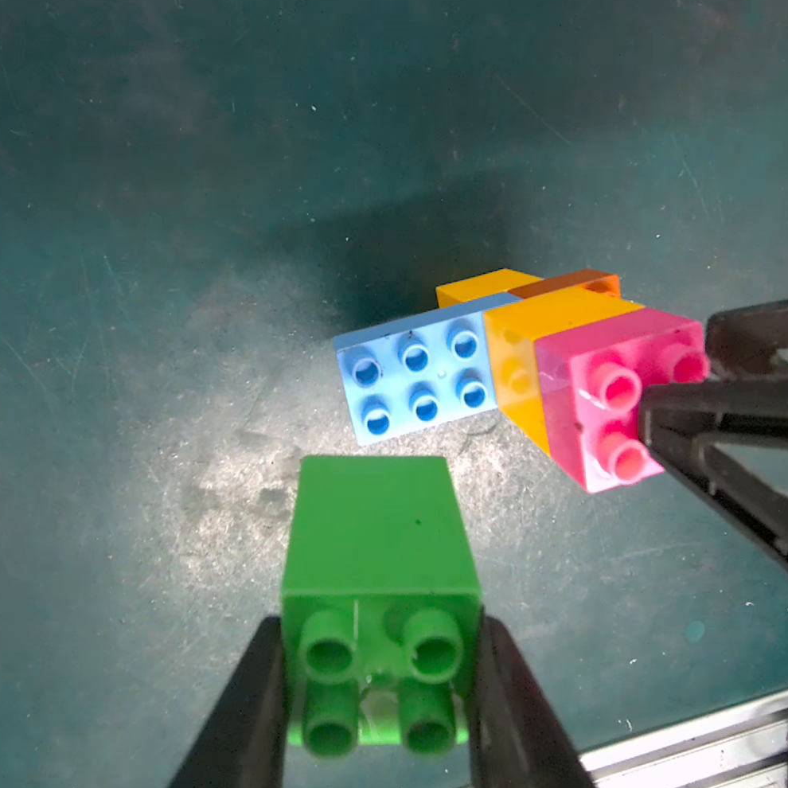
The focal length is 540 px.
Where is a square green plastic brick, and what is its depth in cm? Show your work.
Pixel: (380, 580)
Endpoints: (282, 606), (480, 606)
Size in the image = 480 − 282 = 198 px
Real size ≈ 3.1 cm
Depth = focal length × real size ÷ size in the image = 540 × 3.1 ÷ 198 = 8.5 cm
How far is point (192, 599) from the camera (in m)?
0.231
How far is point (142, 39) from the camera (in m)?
0.188
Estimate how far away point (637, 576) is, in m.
0.265
